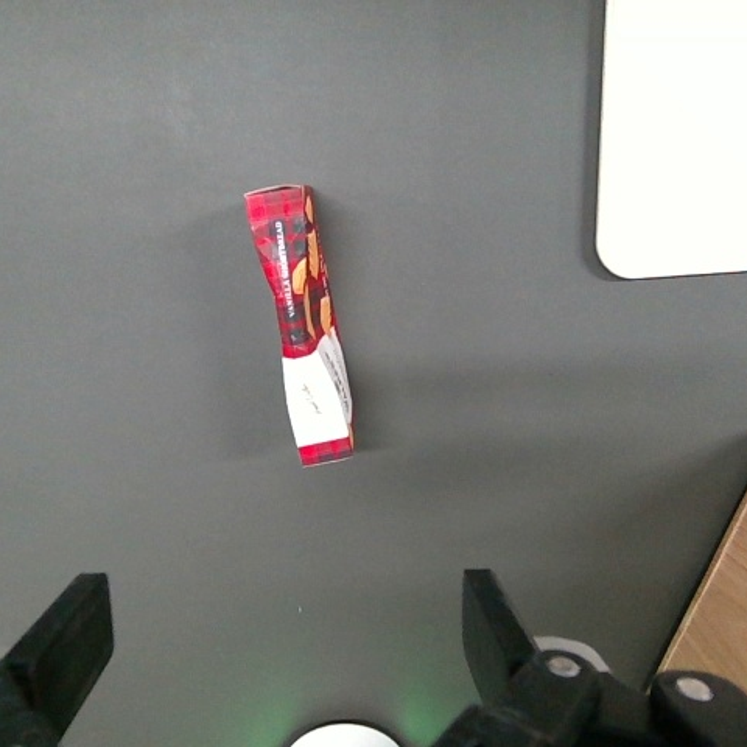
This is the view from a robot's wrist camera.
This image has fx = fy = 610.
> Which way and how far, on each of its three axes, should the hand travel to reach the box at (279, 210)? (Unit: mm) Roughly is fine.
19 mm left, 127 mm up, 285 mm forward.
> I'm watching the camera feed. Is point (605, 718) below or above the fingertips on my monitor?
Below.
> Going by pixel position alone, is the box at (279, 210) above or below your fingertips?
Above.
